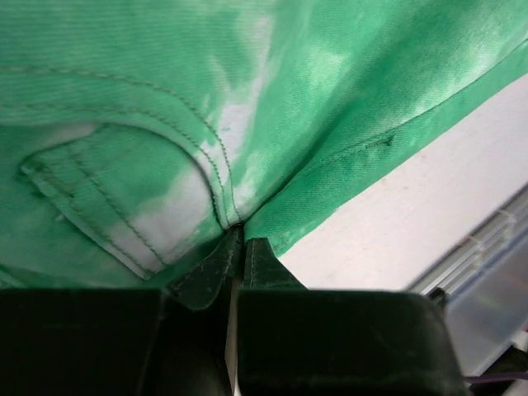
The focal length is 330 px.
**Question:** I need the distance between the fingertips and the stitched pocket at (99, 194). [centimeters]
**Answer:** 6.5 cm.

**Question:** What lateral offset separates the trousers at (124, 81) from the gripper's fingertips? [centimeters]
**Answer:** Left: 3.6 cm.

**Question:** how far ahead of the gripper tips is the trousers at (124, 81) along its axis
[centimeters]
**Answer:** 1.0 cm.

